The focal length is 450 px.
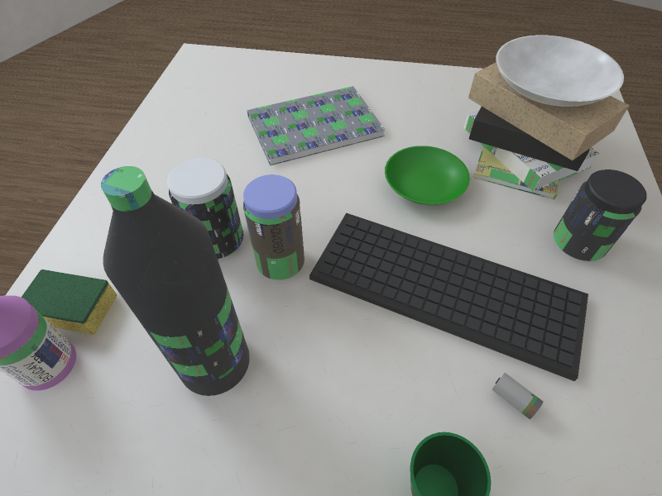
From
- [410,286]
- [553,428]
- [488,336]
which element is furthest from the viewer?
[410,286]

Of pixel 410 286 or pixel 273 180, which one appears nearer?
pixel 273 180

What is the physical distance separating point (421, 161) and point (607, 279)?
1.102ft

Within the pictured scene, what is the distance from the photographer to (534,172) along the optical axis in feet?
2.332

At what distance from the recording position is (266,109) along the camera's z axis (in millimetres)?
858

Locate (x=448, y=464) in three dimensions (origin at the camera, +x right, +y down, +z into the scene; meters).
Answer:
(0.125, 0.229, 0.474)

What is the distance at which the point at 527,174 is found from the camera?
2.382ft

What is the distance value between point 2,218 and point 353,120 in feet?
5.592

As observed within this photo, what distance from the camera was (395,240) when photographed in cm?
65.9

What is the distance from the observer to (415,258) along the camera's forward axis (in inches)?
25.17

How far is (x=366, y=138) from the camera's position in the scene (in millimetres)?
822

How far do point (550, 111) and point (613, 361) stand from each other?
0.361m

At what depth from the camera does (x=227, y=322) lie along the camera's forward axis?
45.6 centimetres

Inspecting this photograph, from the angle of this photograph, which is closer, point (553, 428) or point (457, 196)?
point (553, 428)

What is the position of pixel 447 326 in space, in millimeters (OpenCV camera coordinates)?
(150, 102, 577)

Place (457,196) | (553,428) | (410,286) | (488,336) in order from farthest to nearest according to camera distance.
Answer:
(457,196) > (410,286) > (488,336) > (553,428)

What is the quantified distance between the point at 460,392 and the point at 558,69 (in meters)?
0.540

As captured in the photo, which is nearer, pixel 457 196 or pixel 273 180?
pixel 273 180

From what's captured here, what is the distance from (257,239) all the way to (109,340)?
0.234 meters

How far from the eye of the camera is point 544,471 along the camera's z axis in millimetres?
485

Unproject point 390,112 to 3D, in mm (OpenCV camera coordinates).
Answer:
(116, -266, 878)

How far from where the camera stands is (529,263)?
2.147 feet

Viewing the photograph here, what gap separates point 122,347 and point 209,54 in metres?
0.714
